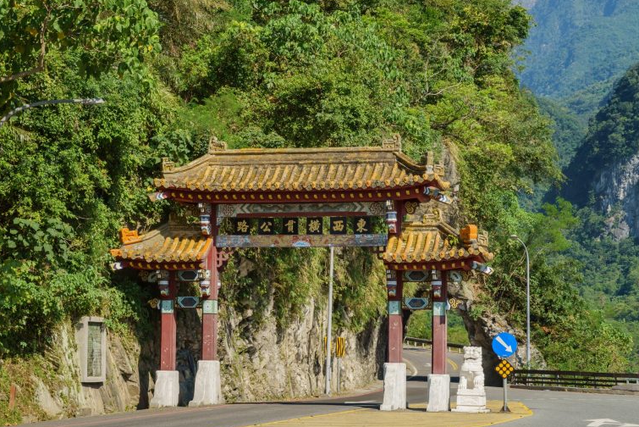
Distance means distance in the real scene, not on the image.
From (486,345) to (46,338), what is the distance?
4418cm

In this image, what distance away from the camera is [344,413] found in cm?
2990

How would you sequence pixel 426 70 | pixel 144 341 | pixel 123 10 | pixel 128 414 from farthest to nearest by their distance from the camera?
pixel 426 70
pixel 144 341
pixel 128 414
pixel 123 10

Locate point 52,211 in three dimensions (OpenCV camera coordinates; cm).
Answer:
(-797, -6, 3089)

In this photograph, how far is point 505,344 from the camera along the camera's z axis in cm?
2938

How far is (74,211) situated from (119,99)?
12.9 ft

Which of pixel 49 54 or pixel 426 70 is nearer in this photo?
pixel 49 54

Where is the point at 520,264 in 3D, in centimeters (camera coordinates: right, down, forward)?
(1342, 341, 6884)

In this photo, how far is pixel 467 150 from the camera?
62174mm

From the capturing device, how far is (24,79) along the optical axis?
1219 inches

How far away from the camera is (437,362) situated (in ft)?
105

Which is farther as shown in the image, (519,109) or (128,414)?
(519,109)

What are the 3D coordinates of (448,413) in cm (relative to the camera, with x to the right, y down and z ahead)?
(382, 589, 3056)

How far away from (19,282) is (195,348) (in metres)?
10.6

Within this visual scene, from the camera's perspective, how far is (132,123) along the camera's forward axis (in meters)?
34.2

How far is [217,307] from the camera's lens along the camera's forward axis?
33911 millimetres

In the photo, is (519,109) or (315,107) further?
(519,109)

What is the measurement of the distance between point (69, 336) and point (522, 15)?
5624cm

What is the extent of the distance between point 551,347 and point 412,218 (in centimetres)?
1406

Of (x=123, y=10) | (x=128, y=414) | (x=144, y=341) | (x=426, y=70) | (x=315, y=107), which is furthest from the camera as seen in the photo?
(x=426, y=70)

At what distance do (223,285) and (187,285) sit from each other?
3.77 metres

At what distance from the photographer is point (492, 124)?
212ft

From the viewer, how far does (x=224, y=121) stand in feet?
141
